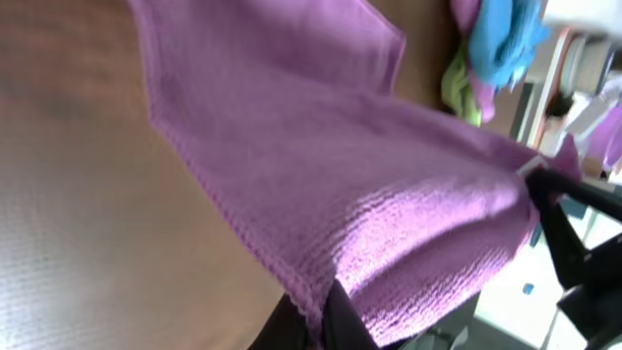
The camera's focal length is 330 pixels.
**The point at (239, 14) and the point at (52, 264): distance? In cm, please. Number only.**
18.2

**nearer the camera? the point at (615, 17) or the point at (240, 307)**
point at (240, 307)

**Report the depth value at the point at (297, 303). In cm, please. Number only.**
7.5

**Which of these is closer to the viewer: the point at (53, 25) or the point at (503, 19)?**
point at (53, 25)

**Tell me the distance between the point at (240, 307) and the point at (53, 25). In cm, please. Number only.**
24.3

**Which one is closer to the lens, the point at (239, 14) or the point at (52, 264), in this image?**
point at (52, 264)

**So how far is the point at (297, 303) from the point at (615, 17)? In cm, please. Number only.**
125.8

